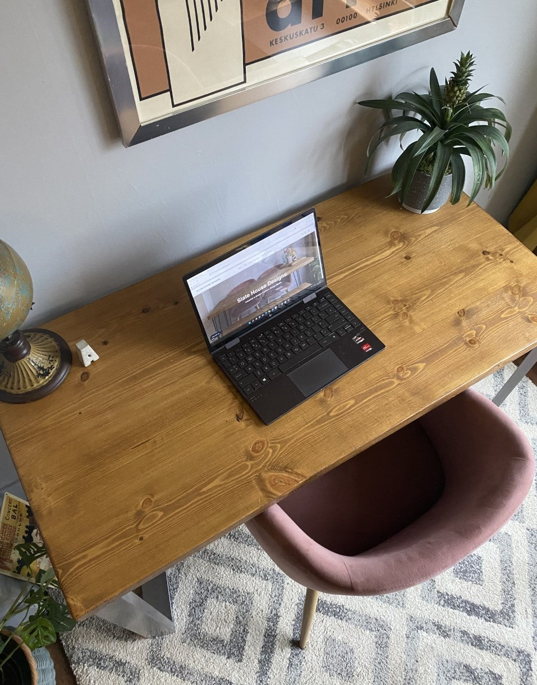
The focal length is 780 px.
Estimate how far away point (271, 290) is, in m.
1.637
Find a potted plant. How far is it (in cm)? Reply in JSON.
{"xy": [443, 138], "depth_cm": 168.3}
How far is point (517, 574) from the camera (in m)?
2.095
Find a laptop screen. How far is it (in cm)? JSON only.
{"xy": [257, 279], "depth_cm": 160.1}
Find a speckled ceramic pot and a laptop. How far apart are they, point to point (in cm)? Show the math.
Speckled ceramic pot: pixel (422, 193), depth ≈ 178.1 cm
Laptop: pixel (277, 319), depth ≈ 167.8 cm
Difference across the image ≈ 43.9 cm
Depth difference = 178.1 − 167.8 = 10.3 cm
Distance = √(difference across the image² + depth difference²) = √(43.9² + 10.3²) = 45.1 cm
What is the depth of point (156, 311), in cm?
170.7
